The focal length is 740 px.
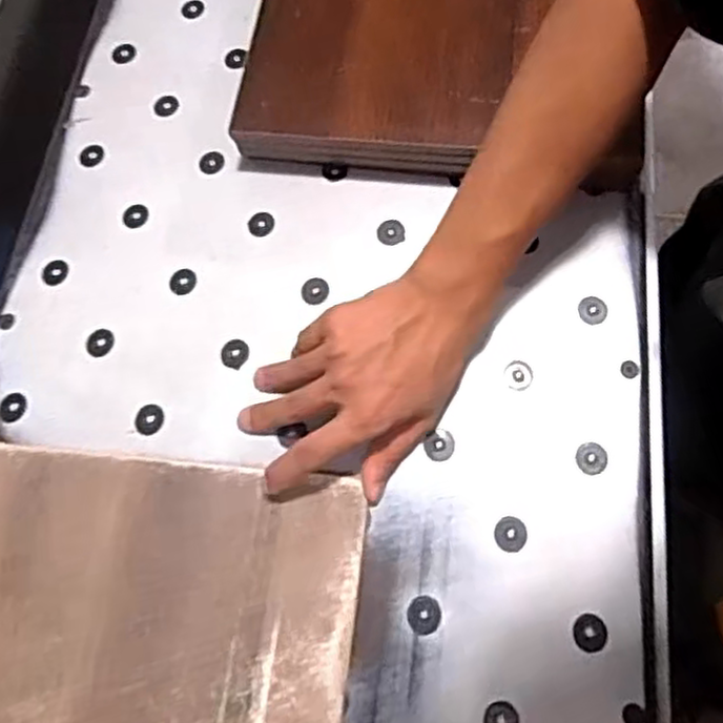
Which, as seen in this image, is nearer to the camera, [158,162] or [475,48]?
[475,48]

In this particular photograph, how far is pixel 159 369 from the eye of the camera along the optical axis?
0.55 metres

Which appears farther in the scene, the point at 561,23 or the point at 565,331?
the point at 565,331

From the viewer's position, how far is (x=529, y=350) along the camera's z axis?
0.52 m

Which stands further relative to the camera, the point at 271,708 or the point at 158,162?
the point at 158,162

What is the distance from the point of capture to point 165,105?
1.982 feet

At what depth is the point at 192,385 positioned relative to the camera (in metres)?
0.55

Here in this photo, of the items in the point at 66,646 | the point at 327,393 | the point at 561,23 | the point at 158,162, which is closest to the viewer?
the point at 561,23

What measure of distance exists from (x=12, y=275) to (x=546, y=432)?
0.41 meters

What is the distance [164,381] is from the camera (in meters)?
0.55

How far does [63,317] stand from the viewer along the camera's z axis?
0.57 m

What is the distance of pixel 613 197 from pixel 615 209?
0.01 metres

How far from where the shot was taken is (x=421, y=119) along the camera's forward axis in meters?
0.52

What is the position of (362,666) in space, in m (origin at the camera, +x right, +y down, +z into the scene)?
(0.004, 0.176, 0.490)

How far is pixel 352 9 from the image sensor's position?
550mm

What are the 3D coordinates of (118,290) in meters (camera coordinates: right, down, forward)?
(-0.177, -0.057, 0.571)

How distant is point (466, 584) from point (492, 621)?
0.03 m

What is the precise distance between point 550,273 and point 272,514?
248 millimetres

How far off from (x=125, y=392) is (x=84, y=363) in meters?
0.04

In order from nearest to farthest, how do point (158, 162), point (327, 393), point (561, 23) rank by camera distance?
point (561, 23) → point (327, 393) → point (158, 162)

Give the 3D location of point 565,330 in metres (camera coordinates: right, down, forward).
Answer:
(0.145, -0.024, 0.517)

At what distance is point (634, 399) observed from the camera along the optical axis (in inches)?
19.69

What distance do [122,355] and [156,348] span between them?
0.02 meters
